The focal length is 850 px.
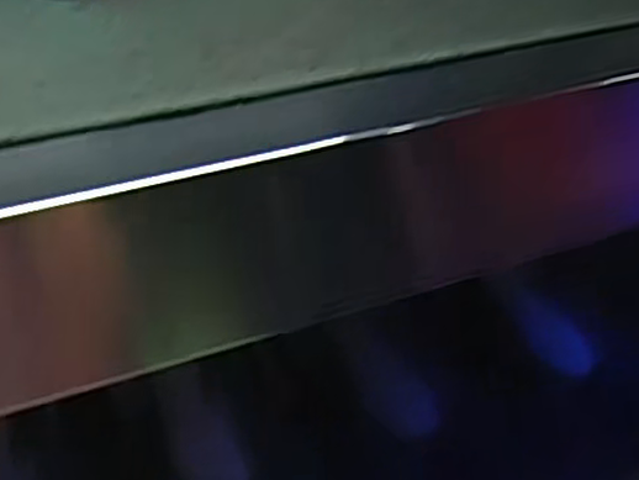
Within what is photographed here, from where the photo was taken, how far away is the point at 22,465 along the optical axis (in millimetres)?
692

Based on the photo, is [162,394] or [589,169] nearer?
[162,394]

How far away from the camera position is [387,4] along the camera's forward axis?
0.470 m

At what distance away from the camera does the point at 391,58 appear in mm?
411

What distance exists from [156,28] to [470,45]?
0.157 m

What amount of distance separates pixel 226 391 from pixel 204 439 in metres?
0.048

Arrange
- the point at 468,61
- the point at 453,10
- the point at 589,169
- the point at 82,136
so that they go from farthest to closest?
the point at 589,169 > the point at 453,10 > the point at 468,61 > the point at 82,136

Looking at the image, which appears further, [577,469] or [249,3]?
[577,469]

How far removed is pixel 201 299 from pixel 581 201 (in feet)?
1.312

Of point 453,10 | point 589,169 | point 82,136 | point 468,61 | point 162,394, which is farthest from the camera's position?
point 589,169

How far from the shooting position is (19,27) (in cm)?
41.1

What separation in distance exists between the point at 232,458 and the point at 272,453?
0.125 ft

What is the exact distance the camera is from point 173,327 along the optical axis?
638mm

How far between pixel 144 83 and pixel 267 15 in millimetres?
96

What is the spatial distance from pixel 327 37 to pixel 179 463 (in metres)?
0.454

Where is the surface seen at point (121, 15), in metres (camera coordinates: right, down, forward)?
(-0.104, -0.118, 0.438)

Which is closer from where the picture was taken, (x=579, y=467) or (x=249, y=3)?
(x=249, y=3)

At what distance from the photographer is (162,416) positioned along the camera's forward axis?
756mm

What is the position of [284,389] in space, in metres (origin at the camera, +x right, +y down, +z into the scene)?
(-0.034, 0.139, 0.800)

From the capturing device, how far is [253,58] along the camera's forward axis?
0.402 m

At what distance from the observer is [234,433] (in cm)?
76.8

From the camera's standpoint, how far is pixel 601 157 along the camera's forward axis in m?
0.850

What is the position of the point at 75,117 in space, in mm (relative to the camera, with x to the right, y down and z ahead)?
(-102, -51, 348)
